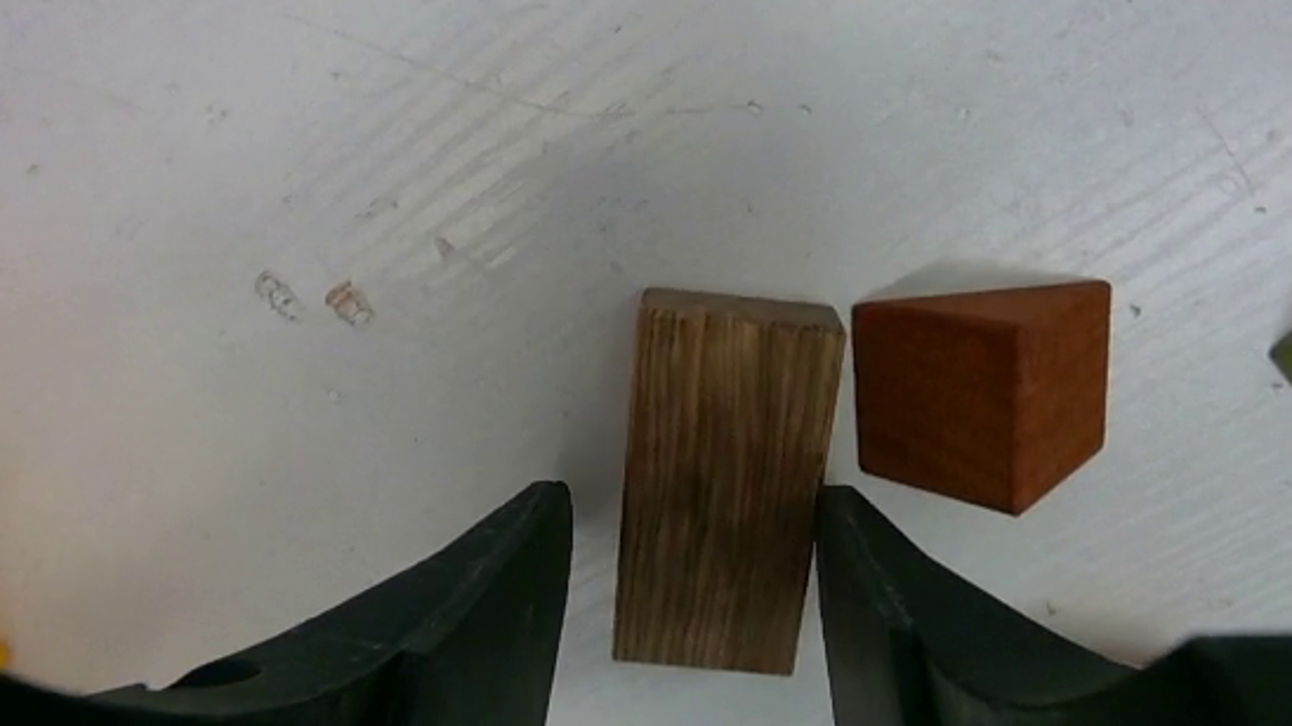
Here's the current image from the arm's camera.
hey, in this photo is the dark brown oblong block near (724, 477) on the left or right side of the dark red block near (984, 392)?
a) left
b) right
=> a) left
Is the dark red block near (984, 392) too wide for the jaws at an opening of 20 mm?
a) No
b) Yes
=> b) Yes
